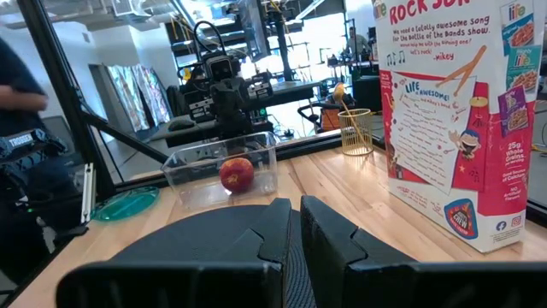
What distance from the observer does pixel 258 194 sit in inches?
23.37

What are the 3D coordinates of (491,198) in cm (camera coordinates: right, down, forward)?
(24.0, 4.7, 29.8)

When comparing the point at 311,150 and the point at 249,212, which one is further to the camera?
the point at 311,150

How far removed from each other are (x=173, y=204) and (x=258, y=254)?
2.005 feet

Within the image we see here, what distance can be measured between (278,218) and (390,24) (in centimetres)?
38.9

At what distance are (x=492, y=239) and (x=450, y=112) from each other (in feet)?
0.507

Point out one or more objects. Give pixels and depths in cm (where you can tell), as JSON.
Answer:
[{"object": "gold spoon", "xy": [338, 92], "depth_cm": 77.1}, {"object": "person", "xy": [17, 94]}]

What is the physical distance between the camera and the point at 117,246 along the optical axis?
19.56 inches

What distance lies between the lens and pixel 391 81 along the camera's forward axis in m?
0.412

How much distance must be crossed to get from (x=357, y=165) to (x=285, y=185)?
176 millimetres

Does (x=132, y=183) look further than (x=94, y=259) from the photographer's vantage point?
Yes

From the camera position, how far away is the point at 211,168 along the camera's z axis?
1.829 ft

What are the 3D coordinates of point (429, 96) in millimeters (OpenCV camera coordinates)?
(200, -75, 348)

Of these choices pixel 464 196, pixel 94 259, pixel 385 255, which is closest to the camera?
pixel 385 255

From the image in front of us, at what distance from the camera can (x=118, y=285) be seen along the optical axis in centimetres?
3.5

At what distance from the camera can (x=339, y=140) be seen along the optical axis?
795 mm

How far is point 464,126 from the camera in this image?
308 millimetres

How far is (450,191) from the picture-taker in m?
0.345
